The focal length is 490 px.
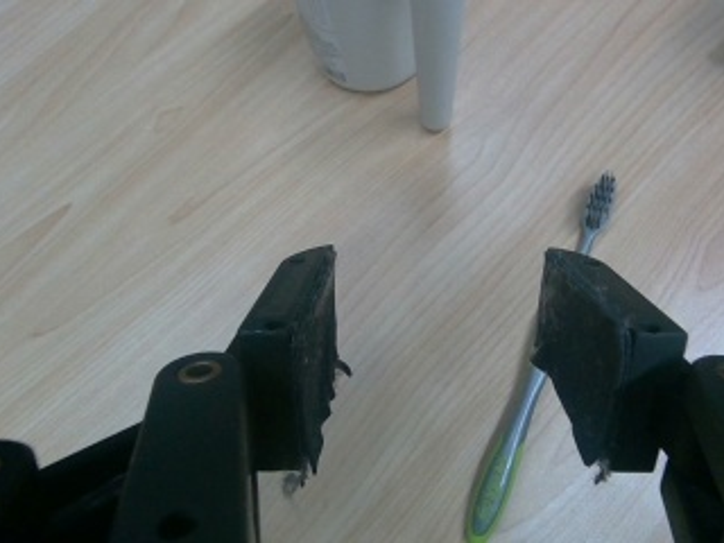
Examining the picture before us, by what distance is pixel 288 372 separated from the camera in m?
0.077

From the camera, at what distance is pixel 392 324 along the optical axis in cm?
24.0

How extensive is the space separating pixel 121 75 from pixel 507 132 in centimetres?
23.9

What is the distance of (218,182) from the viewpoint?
280 millimetres

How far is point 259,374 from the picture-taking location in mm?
78

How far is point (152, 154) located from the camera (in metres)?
0.291

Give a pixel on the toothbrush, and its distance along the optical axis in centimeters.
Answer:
[526,412], 21.4 centimeters

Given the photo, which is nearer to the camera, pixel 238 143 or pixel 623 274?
pixel 623 274

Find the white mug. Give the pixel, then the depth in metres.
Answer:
(358, 41), 0.244 metres

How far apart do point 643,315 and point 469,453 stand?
0.160 metres

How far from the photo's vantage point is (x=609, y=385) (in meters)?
0.075

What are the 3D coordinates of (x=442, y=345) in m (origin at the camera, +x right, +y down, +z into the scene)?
(0.039, 0.035, 0.234)

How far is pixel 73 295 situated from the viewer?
269 mm

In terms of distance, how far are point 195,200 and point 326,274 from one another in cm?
20.2

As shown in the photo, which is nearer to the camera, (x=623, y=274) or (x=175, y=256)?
(x=623, y=274)

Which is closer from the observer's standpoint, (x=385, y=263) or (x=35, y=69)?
(x=385, y=263)

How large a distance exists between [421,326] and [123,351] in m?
0.151

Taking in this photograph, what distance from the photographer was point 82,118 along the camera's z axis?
0.306m

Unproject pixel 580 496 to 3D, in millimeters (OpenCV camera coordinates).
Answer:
(94, 97, 204)
